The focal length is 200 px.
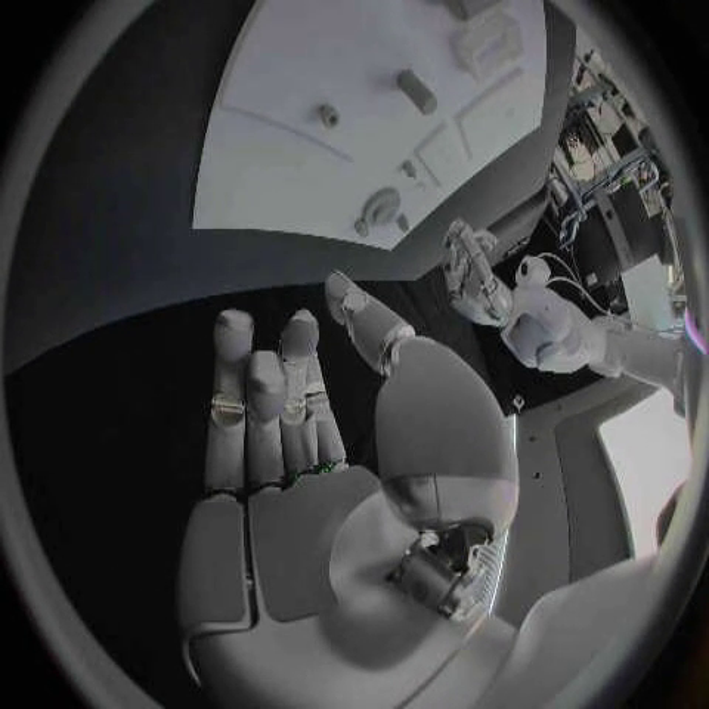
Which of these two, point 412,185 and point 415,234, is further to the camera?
point 415,234

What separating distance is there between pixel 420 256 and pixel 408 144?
0.42 meters

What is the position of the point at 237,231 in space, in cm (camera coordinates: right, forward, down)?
(-13.0, 19.1, -11.3)

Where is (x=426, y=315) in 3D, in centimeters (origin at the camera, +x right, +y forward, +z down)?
(66.3, 162.6, -26.1)

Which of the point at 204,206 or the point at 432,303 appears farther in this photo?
the point at 432,303

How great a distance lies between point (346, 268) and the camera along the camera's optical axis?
42.2cm

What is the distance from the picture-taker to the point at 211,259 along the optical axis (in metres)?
0.20

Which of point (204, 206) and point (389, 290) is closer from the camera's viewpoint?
point (204, 206)

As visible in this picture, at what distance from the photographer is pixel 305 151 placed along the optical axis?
0.468 ft

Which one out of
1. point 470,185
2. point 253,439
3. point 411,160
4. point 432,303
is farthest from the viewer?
point 432,303

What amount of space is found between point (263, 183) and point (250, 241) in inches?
3.04

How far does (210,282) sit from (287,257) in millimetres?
121

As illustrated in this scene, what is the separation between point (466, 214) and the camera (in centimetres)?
42.0

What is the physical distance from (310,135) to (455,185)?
289mm

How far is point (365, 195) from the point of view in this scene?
0.24m

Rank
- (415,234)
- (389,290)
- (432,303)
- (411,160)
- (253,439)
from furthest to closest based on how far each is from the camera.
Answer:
1. (432,303)
2. (389,290)
3. (415,234)
4. (411,160)
5. (253,439)

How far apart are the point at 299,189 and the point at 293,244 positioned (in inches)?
3.52

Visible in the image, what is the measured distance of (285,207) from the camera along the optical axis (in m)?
0.20

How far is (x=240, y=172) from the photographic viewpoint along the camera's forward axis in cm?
13.0

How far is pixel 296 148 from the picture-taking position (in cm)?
13.6

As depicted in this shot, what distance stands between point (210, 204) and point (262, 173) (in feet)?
0.18

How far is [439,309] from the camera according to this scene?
1842mm

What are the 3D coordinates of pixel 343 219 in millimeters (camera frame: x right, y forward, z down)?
(-9, 264, -156)
